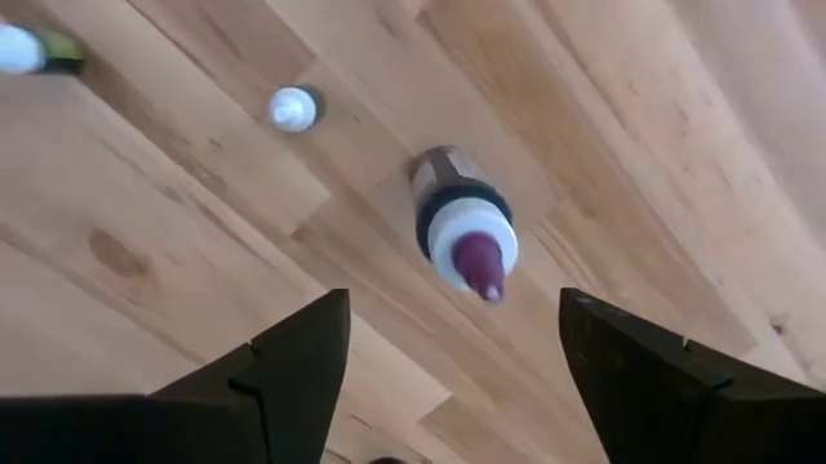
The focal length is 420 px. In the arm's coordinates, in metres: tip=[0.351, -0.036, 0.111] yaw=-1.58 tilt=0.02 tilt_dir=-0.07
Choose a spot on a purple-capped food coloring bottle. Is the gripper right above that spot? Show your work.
Purple-capped food coloring bottle: pixel (466, 232)
Going straight down, the gripper lands at: (450, 273)
Gap right in the picture: about 0.005 m
Gap up in the picture: about 0.012 m
Picture right, in the arm's axes = (cos(yaw), sin(yaw)) = (cos(-1.58), sin(-1.58)) = (-0.009, -1.000)
Picture up, in the arm's axes = (-sin(yaw), cos(yaw)) = (1.000, -0.009)
Move = gap right * picture right + gap up * picture up = 0.005 * (-0.009, -1.000) + 0.012 * (1.000, -0.009) = (0.012, -0.005) m
Target = tip + move = (0.351, -0.036) + (0.012, -0.005) = (0.363, -0.041) m
Length of the move = sqrt(0.012^2 + (-0.005)^2) = 0.013 m
Lined up (within 0.02 m)? 0.013 < 0.02, so yes
